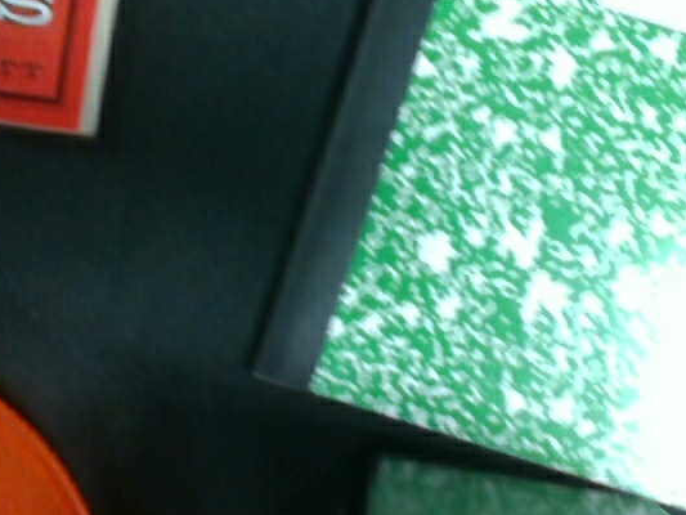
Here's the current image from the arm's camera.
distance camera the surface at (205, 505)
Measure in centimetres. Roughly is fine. 25 cm
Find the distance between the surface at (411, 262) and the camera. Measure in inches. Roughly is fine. 9 in
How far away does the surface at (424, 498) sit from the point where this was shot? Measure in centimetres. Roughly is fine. 20 cm
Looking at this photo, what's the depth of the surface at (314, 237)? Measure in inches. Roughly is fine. 9 in
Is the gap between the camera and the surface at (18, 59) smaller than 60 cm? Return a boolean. True
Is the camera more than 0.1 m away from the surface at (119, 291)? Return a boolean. True
